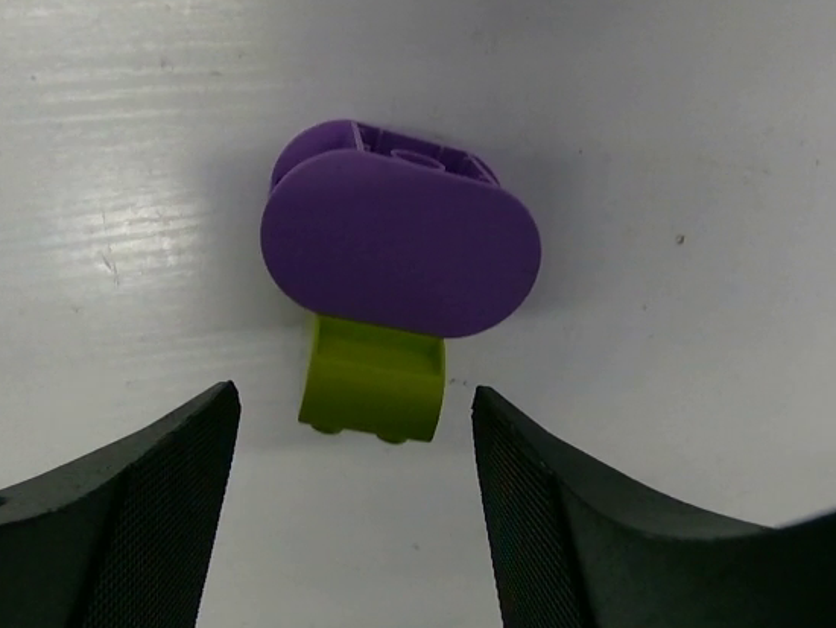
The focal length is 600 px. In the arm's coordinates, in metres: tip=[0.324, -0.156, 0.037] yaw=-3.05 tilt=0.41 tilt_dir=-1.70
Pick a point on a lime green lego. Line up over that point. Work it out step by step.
Lime green lego: pixel (373, 382)
Spot straight below the gripper: (352, 395)
Error right in the image ≈ 0.004 m
Error up in the image ≈ 0.012 m
Image right, in the arm's axes = (cos(yaw), sin(yaw)) = (cos(-3.05), sin(-3.05)) = (-0.996, -0.091)
Image up, in the arm's axes = (-sin(yaw), cos(yaw)) = (0.091, -0.996)
Move = error right × image right + error up × image up = 0.004 × (-0.996, -0.091) + 0.012 × (0.091, -0.996) = (-0.003, -0.012) m
Target = tip + move = (0.324, -0.156) + (-0.003, -0.012) = (0.321, -0.168) m
Length of the move = √((-0.003)² + (-0.012)²) = 0.012 m
Lined up before the move (within 0.02 m)? 0.012 < 0.02, so yes
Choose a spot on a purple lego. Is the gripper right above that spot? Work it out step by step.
Purple lego: pixel (402, 241)
Spot straight below the gripper: (352, 395)
Error right in the image ≈ 0.011 m
Error up in the image ≈ 0.042 m
Image right, in the arm's axes = (cos(yaw), sin(yaw)) = (cos(-3.05), sin(-3.05)) = (-0.996, -0.091)
Image up, in the arm's axes = (-sin(yaw), cos(yaw)) = (0.091, -0.996)
Move = error right × image right + error up × image up = 0.011 × (-0.996, -0.091) + 0.042 × (0.091, -0.996) = (-0.007, -0.043) m
Target = tip + move = (0.324, -0.156) + (-0.007, -0.043) = (0.317, -0.199) m
Length of the move = √((-0.007)² + (-0.043)²) = 0.044 m
Lined up (within 0.02 m)? 0.044 ≥ 0.02, so no
